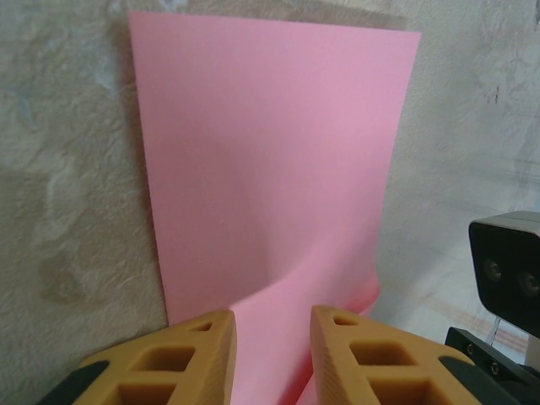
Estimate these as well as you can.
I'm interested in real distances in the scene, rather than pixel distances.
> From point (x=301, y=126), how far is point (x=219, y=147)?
Close to 2.8 cm.
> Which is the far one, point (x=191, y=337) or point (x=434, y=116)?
Point (x=434, y=116), it's more distant.
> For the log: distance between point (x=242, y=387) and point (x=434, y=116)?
About 14.1 cm, straight-line.
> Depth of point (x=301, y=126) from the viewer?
Close to 9.2 cm.
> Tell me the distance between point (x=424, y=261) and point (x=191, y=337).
~17.2 cm
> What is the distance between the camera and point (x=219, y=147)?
Depth: 7.5 cm.
